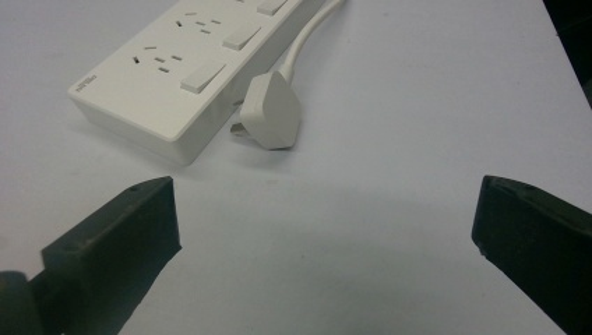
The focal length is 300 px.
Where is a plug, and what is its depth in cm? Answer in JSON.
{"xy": [272, 109], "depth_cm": 16.5}
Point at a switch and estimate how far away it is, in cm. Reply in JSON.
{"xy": [194, 84], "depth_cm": 17.9}
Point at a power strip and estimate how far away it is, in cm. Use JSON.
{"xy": [164, 92], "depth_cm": 18.0}
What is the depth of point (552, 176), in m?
0.172
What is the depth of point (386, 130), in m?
0.193
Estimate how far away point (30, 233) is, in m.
0.159
